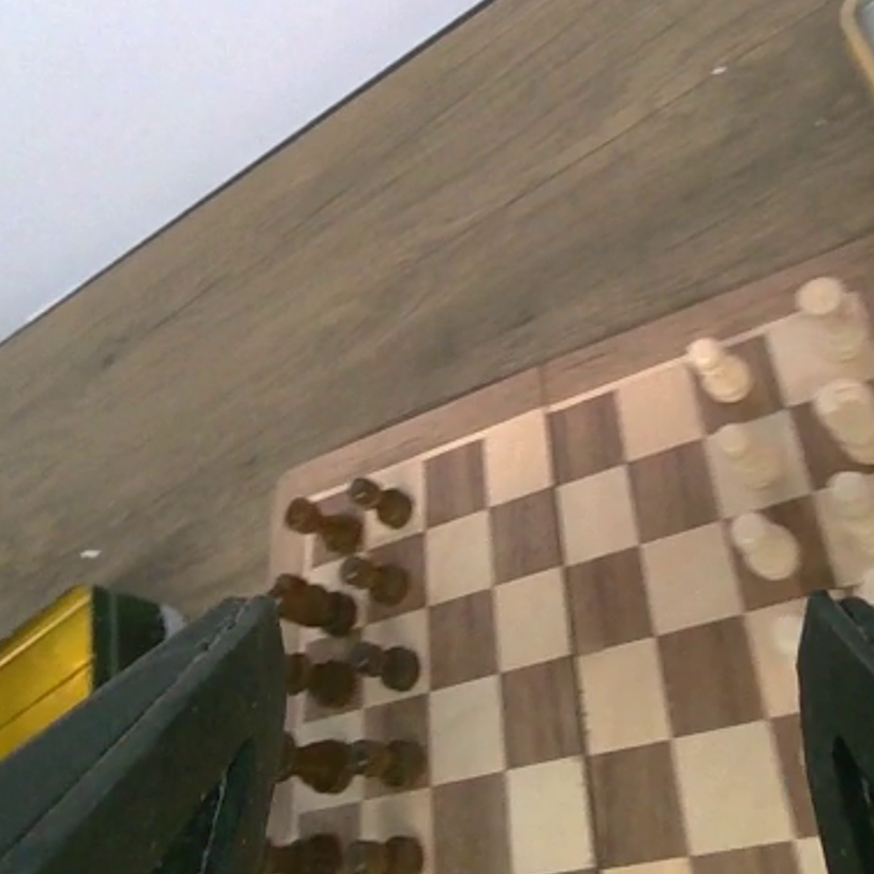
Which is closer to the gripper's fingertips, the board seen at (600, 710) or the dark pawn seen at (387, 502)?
The board is the nearer one.
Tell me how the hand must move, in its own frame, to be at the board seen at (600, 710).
You'd move 20 mm right, 157 mm down and 134 mm forward.
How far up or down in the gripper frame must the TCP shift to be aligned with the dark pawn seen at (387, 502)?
It's 140 mm down.
